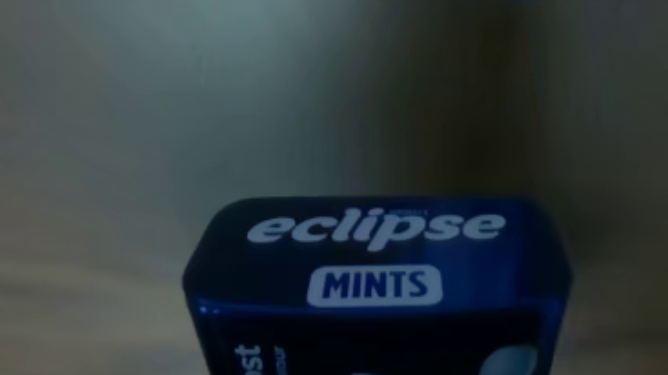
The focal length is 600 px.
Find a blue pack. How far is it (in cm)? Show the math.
Pixel: (375, 303)
Endpoints: (210, 369), (548, 369)
Size in pixels = 548 - 210 = 338 px
Actual size ≈ 3.3 cm
Distance = focal length · actual size / size in pixels = 600 · 3.3 / 338 = 5.9 cm
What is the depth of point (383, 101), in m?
0.152
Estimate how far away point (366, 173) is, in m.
0.159
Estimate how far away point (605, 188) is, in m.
0.158
